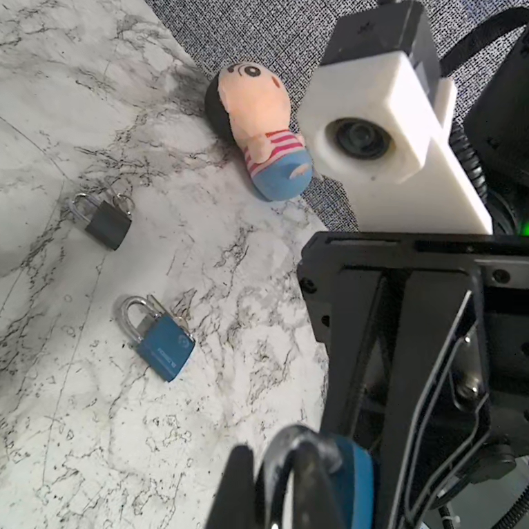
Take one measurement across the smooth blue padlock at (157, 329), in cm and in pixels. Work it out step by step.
True span ≈ 3.6 cm
Edge pixels: (136, 350), (172, 315)
Apparent span = √((172 − 136)² + (350 − 315)²) = 50 px
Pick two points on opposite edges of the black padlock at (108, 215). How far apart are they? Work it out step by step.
True span ≈ 5.0 cm
Edge pixels: (77, 194), (128, 229)
Apparent span = √((128 − 77)² + (229 − 194)²) = 62 px
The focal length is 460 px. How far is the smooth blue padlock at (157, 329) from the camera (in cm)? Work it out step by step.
Depth = focal length × true span / apparent span = 460 × 3.6 / 50 = 33.1 cm
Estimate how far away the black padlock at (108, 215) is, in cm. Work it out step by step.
Depth = focal length × true span / apparent span = 460 × 5.0 / 62 = 37.1 cm
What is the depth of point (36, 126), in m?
0.39
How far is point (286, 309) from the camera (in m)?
0.49
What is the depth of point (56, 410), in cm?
27.5
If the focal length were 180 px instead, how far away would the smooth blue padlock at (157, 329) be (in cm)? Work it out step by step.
Depth = focal length × true span / apparent span = 180 × 3.6 / 50 = 13.0 cm
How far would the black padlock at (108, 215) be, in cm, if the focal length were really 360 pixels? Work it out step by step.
Depth = focal length × true span / apparent span = 360 × 5.0 / 62 = 29.0 cm
